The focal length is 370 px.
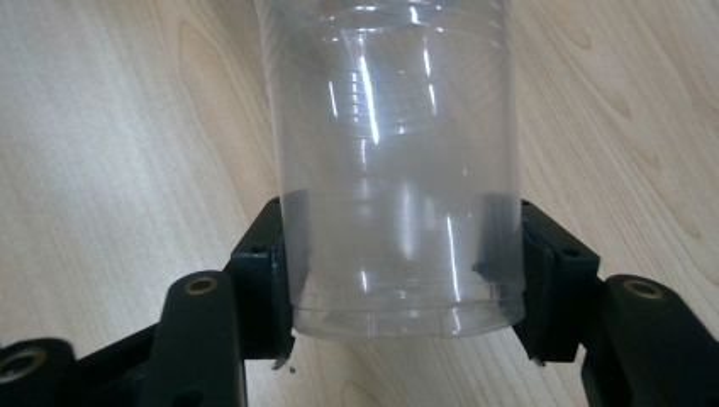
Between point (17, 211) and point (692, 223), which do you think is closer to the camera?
point (17, 211)

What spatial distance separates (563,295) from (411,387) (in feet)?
0.438

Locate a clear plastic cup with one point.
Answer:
(399,170)

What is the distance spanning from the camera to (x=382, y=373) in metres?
0.181

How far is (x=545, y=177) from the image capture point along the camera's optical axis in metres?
0.213

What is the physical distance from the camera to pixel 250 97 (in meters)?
0.193

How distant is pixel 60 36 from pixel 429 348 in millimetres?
244

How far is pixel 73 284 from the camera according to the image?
167 millimetres

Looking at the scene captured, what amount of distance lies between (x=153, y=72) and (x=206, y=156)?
53mm

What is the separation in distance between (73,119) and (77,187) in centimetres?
3.4

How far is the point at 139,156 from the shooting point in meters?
0.181

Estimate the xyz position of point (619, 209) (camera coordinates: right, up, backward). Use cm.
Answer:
(15.4, -0.4, -21.7)

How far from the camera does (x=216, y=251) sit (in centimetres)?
17.9

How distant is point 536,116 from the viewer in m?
0.219

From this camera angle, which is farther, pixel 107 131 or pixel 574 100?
pixel 574 100

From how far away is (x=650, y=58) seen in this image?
23.9 cm

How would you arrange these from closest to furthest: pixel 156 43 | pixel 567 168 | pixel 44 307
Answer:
pixel 44 307 → pixel 156 43 → pixel 567 168

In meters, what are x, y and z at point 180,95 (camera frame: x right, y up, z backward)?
(-0.091, 0.055, -0.188)
